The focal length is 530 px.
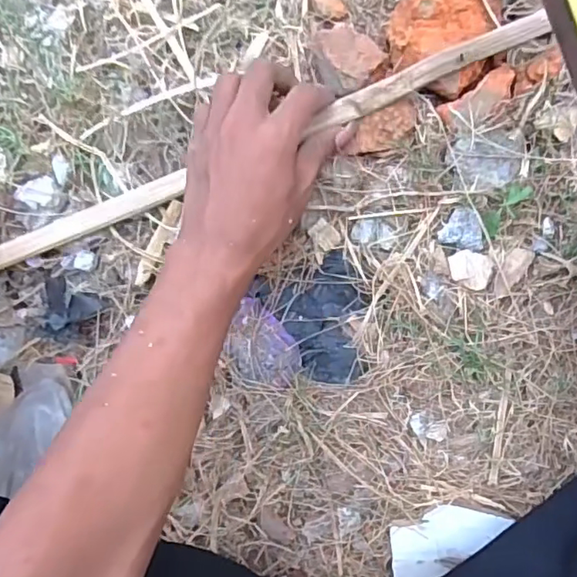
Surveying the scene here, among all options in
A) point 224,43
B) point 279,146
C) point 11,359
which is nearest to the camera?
point 279,146

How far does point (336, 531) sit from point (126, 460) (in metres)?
0.21

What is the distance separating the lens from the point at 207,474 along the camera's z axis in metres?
0.45

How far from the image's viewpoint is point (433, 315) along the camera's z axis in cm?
38.4

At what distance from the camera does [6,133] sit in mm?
451

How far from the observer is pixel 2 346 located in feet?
1.59

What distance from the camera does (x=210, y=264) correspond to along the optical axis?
333 millimetres

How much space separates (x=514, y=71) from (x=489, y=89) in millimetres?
23

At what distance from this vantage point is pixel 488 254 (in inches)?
14.59

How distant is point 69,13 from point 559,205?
39.1 centimetres

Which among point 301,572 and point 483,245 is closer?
point 483,245

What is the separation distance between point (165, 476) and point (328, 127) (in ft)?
0.81

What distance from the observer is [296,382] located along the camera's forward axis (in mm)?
412

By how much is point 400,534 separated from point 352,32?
0.37m

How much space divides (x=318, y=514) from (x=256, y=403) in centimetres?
10.8

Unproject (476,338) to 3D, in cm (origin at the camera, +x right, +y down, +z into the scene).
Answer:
(13.8, 3.6, 37.1)

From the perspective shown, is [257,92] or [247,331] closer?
[257,92]

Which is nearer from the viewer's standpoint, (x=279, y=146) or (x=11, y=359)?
(x=279, y=146)

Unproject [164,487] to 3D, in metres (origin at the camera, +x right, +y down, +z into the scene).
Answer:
(-0.065, 0.108, 0.287)

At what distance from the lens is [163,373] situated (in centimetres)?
29.7

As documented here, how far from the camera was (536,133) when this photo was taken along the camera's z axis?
0.36 meters

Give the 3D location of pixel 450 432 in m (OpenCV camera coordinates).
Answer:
(0.124, 0.110, 0.383)

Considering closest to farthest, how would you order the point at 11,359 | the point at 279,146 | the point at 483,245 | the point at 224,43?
the point at 279,146, the point at 483,245, the point at 224,43, the point at 11,359
